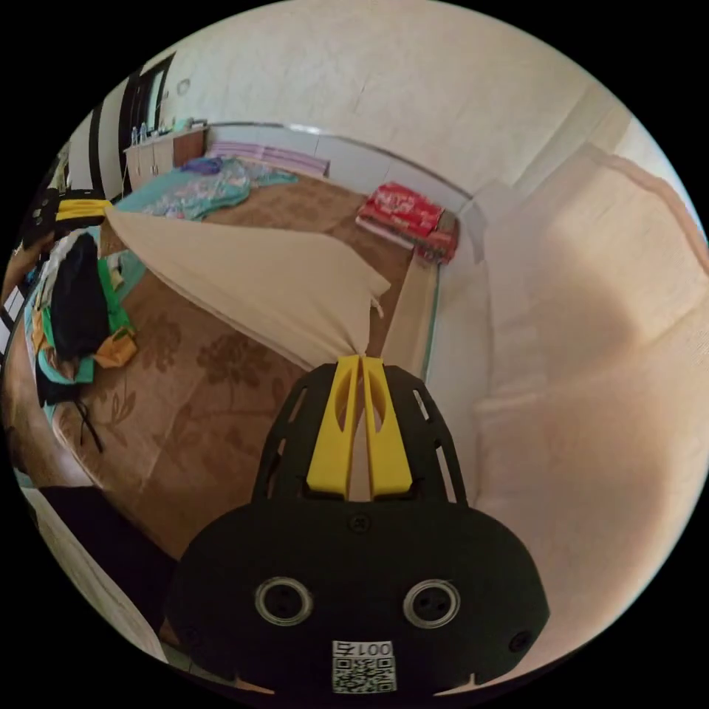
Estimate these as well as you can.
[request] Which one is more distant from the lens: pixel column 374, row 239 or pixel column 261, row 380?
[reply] pixel column 374, row 239
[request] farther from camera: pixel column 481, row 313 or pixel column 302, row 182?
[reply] pixel column 302, row 182
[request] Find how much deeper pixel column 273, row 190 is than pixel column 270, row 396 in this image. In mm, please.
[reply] 511
